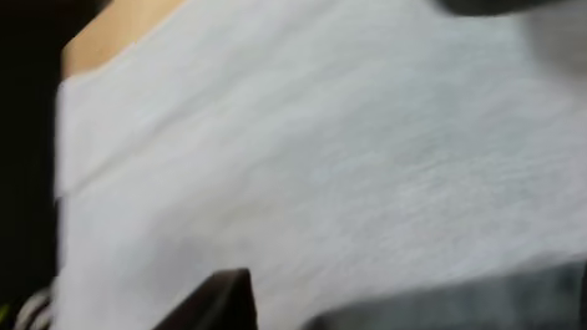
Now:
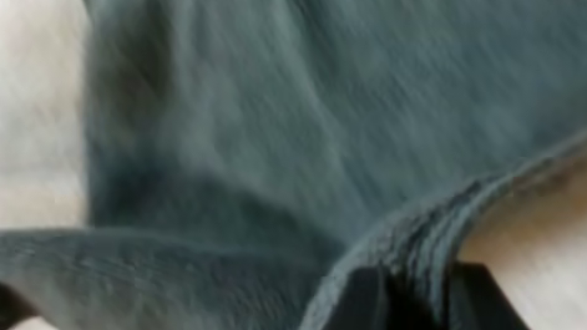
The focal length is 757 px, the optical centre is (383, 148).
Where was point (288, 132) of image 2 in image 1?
out of view
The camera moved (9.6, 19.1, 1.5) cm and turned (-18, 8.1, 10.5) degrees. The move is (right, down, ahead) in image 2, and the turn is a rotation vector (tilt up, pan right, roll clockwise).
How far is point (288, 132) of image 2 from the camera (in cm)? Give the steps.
Same point in image 1: out of view, so can't triangulate
Depth ≈ 28.7 cm
